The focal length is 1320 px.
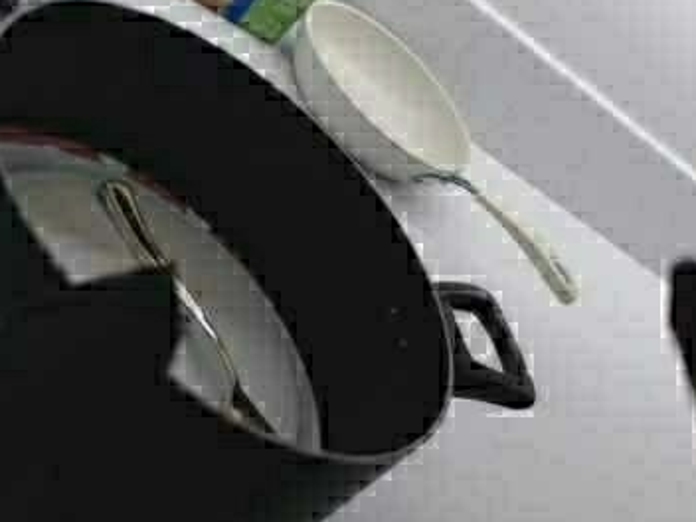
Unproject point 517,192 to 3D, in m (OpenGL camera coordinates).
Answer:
(0.140, 0.056, -1.075)

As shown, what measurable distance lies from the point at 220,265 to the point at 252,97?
0.09 metres

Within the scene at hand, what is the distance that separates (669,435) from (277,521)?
52.9cm

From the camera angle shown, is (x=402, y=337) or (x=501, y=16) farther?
(x=501, y=16)

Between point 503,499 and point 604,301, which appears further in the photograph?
point 604,301

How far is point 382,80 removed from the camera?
38.45 inches

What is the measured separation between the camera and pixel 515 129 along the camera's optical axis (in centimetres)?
108.4

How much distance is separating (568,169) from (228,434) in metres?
0.71

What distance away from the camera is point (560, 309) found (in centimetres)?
97.5

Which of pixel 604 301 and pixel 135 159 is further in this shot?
pixel 604 301

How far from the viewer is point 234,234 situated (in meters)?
0.68

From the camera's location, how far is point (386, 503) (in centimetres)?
65.6

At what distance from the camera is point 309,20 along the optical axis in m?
0.91

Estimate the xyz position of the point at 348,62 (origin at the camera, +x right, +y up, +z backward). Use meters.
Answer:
(0.001, 0.145, -0.960)

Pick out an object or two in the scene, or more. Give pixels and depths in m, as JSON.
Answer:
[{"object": "pot", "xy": [202, 234], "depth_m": 0.680}]

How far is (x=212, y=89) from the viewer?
0.65 m

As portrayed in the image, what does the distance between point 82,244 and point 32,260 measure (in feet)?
0.50

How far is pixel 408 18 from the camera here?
1.00 meters
